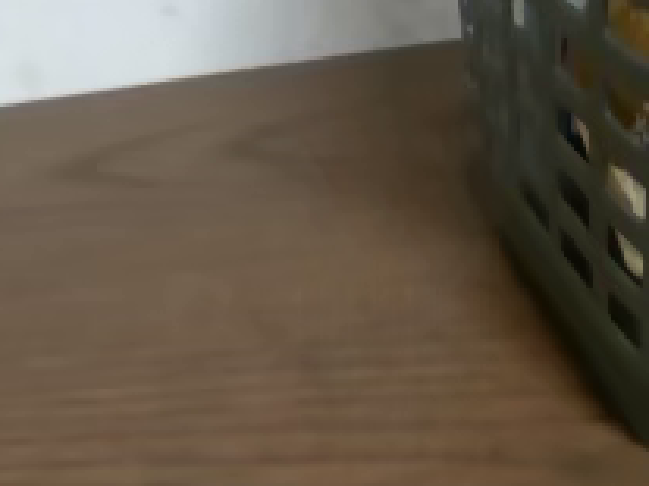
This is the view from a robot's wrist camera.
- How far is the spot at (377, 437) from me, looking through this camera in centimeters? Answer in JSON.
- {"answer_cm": 35.0}
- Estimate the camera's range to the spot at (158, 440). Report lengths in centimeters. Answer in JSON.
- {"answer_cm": 35.0}
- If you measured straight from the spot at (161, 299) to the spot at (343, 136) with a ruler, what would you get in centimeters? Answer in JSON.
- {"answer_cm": 16.0}
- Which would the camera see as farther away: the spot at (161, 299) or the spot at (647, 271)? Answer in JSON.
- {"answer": "spot at (161, 299)"}
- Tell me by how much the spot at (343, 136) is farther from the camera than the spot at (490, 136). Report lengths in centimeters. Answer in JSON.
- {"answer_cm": 11.9}
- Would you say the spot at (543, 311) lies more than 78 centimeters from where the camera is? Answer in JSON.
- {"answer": false}
